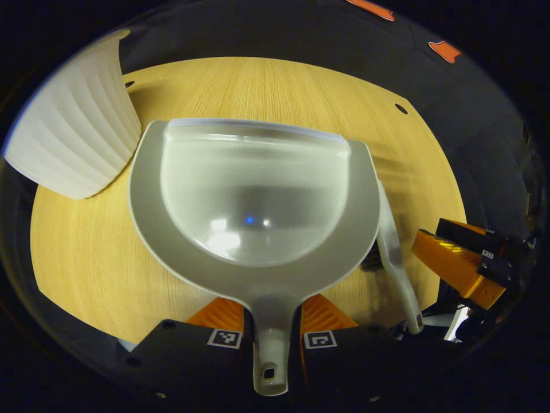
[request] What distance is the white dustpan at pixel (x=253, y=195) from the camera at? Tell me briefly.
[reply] That's 5.7 in.
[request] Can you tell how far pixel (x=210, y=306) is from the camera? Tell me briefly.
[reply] Roughly 3.5 in.
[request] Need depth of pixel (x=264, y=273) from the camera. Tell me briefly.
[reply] The camera is 4.9 in from pixel (x=264, y=273).
